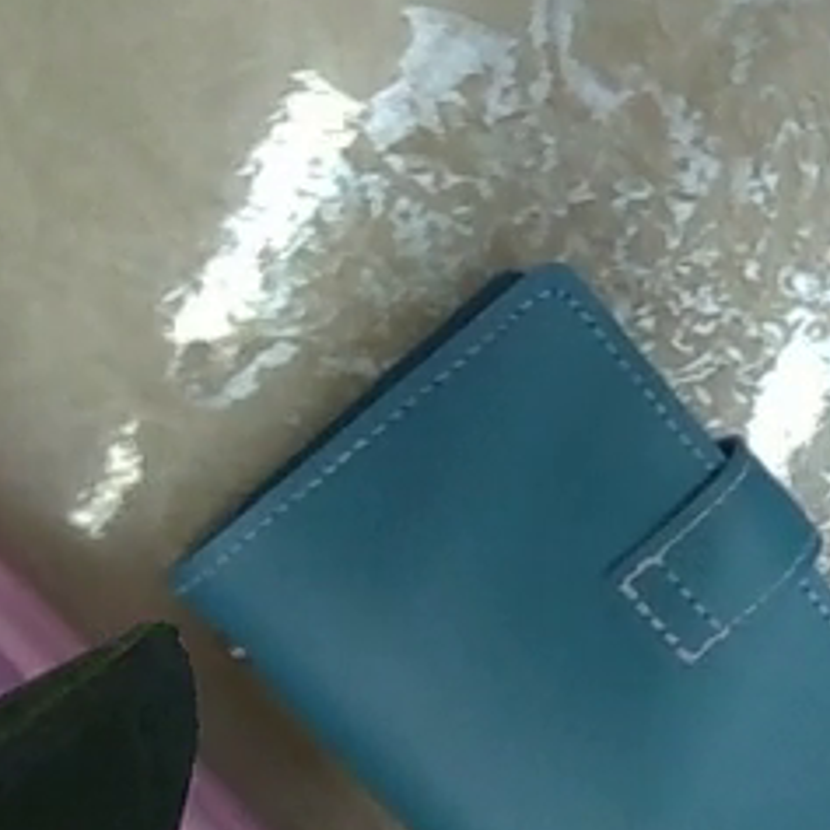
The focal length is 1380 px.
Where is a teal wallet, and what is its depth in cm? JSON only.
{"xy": [548, 607], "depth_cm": 21.0}
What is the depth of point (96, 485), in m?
0.216
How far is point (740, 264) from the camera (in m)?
0.229
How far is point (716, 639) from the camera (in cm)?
21.3
